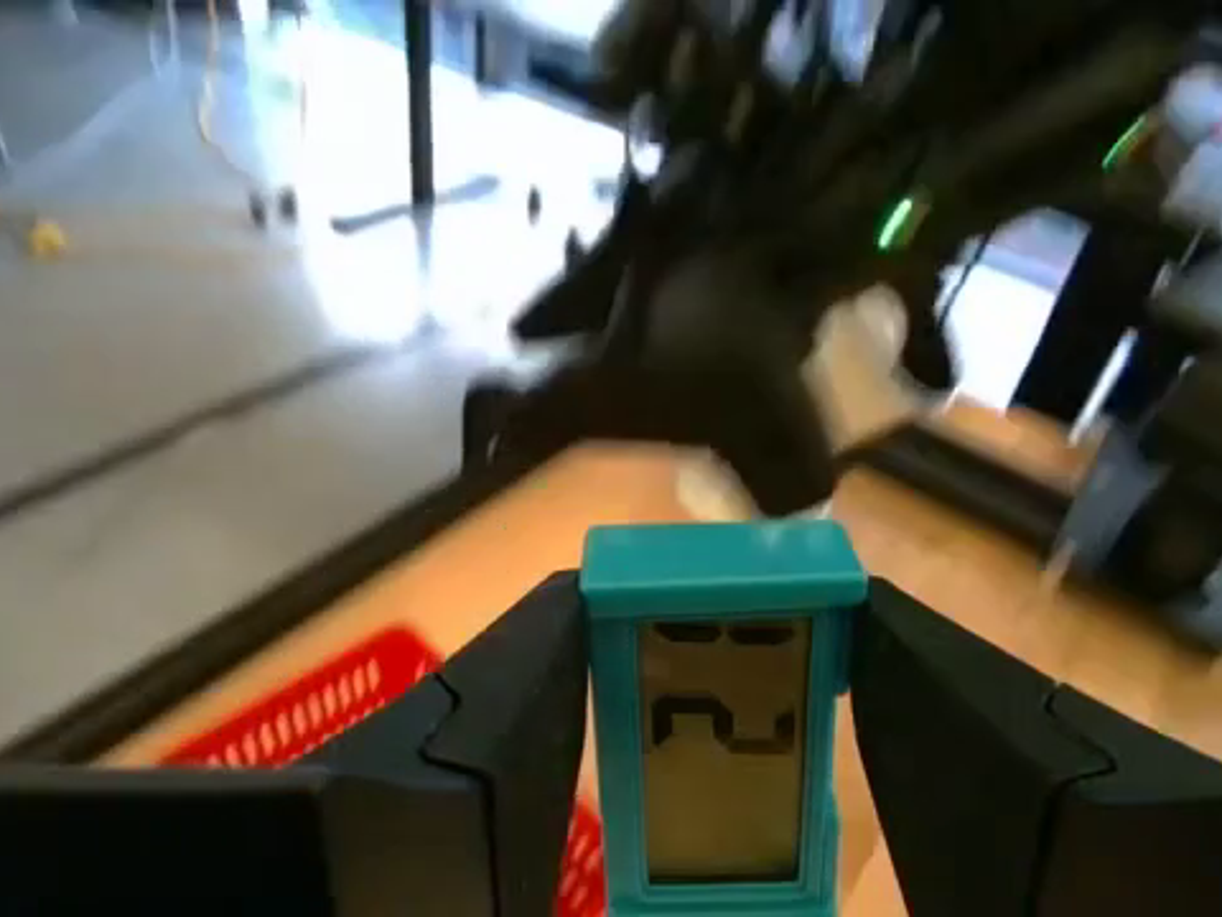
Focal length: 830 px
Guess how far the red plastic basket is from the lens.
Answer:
It's about 33.3 cm away.
